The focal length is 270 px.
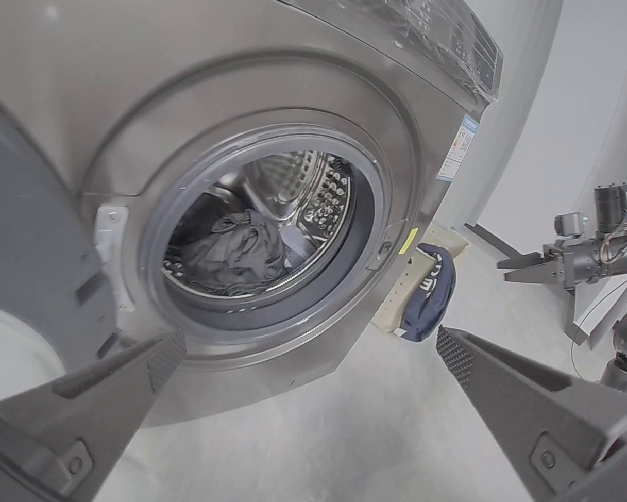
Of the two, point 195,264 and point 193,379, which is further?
point 195,264

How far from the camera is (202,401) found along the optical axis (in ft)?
1.518

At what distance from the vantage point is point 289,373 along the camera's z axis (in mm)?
559

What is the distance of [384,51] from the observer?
7.84 inches

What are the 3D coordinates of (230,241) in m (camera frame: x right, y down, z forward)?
(-0.162, -0.015, 0.511)

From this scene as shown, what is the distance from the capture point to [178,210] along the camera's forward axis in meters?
0.211

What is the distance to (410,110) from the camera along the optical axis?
0.267m

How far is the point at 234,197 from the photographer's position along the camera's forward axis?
0.551 meters

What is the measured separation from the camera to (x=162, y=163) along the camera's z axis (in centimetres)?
18.5

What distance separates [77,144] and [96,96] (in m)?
0.037

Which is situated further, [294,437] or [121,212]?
[294,437]

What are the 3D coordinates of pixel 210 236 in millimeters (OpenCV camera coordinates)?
(-212, -26, 533)

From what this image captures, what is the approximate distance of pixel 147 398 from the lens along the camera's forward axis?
0.260 feet

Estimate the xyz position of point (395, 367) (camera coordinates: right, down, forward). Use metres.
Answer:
(0.260, 0.382, 0.832)

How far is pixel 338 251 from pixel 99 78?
1.327ft

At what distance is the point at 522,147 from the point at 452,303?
67.55 inches

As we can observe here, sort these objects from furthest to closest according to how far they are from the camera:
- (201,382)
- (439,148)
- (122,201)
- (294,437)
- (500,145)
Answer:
1. (500,145)
2. (294,437)
3. (201,382)
4. (439,148)
5. (122,201)

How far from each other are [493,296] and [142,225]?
1763 mm

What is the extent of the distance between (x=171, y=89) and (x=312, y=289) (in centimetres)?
37.5

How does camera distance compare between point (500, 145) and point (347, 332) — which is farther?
point (500, 145)

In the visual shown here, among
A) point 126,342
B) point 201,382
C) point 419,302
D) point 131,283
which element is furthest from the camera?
point 419,302

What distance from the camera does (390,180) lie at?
0.341 meters

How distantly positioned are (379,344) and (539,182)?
2146mm
